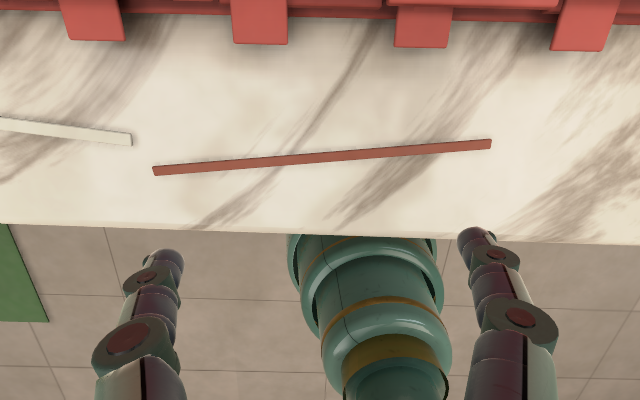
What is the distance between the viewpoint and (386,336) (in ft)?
1.04

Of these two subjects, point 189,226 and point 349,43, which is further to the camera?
point 189,226

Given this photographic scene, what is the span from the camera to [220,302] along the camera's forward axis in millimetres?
1208

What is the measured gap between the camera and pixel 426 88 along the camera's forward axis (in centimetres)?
19.6

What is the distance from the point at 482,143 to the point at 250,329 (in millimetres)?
1313

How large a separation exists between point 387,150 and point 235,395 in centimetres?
169.6

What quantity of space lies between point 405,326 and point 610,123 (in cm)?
25.9

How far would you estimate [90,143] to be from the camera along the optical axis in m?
0.21

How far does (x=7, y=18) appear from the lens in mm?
178

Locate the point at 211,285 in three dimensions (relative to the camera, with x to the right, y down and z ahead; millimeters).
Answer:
(-459, 361, 1172)

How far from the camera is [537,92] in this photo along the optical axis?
0.649 ft

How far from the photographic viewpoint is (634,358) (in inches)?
53.91

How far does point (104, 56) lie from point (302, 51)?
133 millimetres

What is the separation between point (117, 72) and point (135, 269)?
1.19 meters

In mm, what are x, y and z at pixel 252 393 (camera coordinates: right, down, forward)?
(-350, 1004, 1439)

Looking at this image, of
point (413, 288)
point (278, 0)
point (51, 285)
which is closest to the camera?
point (278, 0)

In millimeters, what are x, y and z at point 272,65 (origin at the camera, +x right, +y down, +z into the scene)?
(-32, -92, 190)

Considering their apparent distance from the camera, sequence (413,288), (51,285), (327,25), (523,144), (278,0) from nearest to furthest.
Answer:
1. (278,0)
2. (327,25)
3. (523,144)
4. (413,288)
5. (51,285)

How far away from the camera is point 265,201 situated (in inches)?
8.97

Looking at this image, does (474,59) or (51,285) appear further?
(51,285)

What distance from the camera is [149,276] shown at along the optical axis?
74mm

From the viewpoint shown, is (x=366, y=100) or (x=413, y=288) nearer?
(x=366, y=100)

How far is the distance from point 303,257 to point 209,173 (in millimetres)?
302
